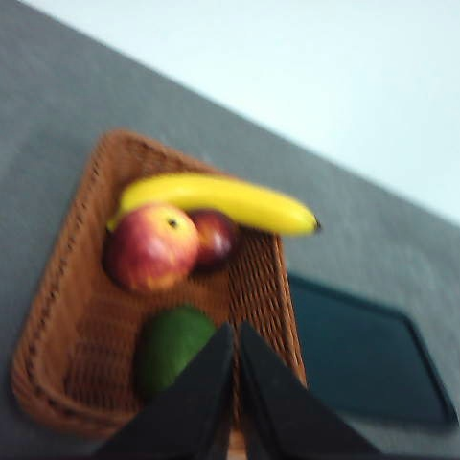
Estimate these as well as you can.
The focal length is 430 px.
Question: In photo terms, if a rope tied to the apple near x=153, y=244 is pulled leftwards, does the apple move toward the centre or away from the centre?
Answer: Away from the centre

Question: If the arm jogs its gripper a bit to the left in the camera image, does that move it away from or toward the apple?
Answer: Toward

